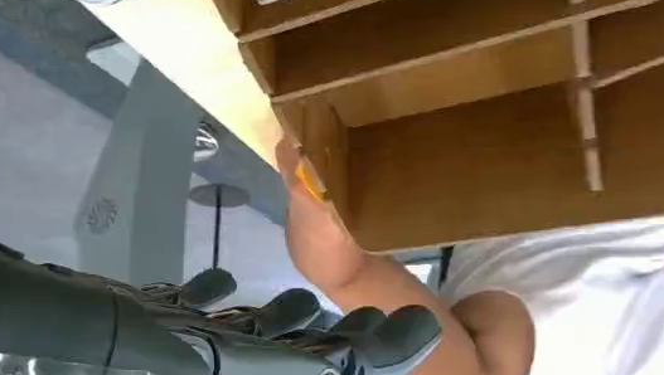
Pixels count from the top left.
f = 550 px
Depth reading at pixel column 168, row 10? [millimeters]
Answer: 289 mm
Is pixel column 643, row 128 at a shallower depth than pixel column 119, row 227? (yes/no)
Answer: Yes
Along the viewing direction, how far away is pixel column 489, row 83? [millimeters]
Answer: 235 mm
Tell me the distance from the viewpoint to pixel column 393, row 93. [millimeters]
Answer: 242 mm
